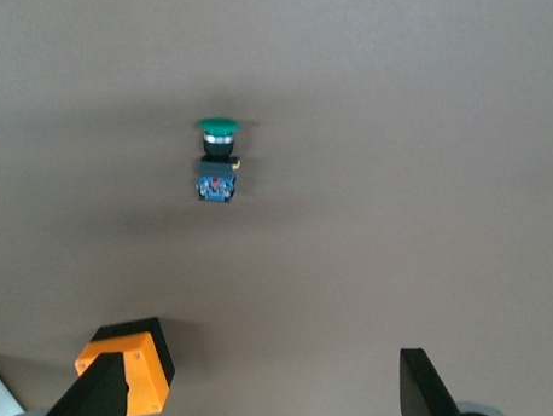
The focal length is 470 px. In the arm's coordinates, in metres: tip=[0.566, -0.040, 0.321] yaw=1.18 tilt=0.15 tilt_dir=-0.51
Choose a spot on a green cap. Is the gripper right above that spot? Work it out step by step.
Green cap: at (216, 126)
Where the gripper would land: (285, 162)
Error right in the picture: about -0.062 m
Error up in the picture: about 0.041 m
Picture right, in the arm's axes = (cos(yaw), sin(yaw)) = (cos(1.18), sin(1.18)) = (0.381, 0.925)
Picture up, in the arm's axes = (-sin(yaw), cos(yaw)) = (-0.925, 0.381)
Move = error right * picture right + error up * picture up = -0.062 * (0.381, 0.925) + 0.041 * (-0.925, 0.381) = (-0.062, -0.042) m
Goal = tip + move = (0.566, -0.040) + (-0.062, -0.042) = (0.504, -0.082) m
Distance to move = sqrt((-0.062)^2 + (-0.042)^2) = 0.075 m
Lined up (within 0.02 m)? 0.075 >= 0.02, so no
